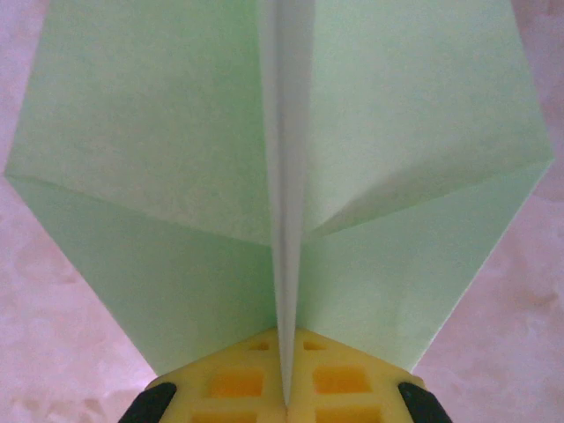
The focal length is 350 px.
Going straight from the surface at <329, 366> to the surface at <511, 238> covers 5.2 inches.
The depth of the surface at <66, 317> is 7.3 inches.
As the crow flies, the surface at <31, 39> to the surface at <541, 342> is 11.5 inches.
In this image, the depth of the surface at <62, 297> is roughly 7.3 inches.
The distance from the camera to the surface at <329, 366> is 2.8 inches.
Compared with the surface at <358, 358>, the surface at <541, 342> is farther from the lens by 3.4 inches.
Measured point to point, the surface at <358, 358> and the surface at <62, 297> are 6.9 inches apart.
